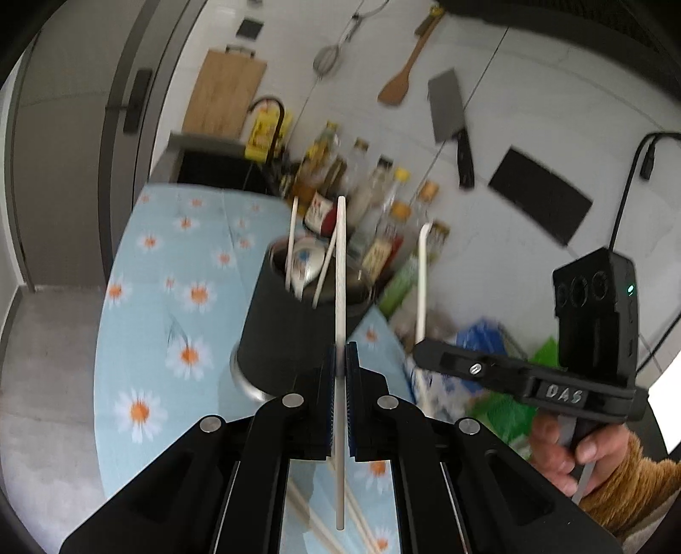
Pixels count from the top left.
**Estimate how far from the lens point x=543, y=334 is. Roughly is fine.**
Close to 0.31 m.

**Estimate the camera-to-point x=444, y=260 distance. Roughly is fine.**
Maybe 0.46 m.

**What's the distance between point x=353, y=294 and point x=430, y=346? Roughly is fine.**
Estimated: 0.12 m.

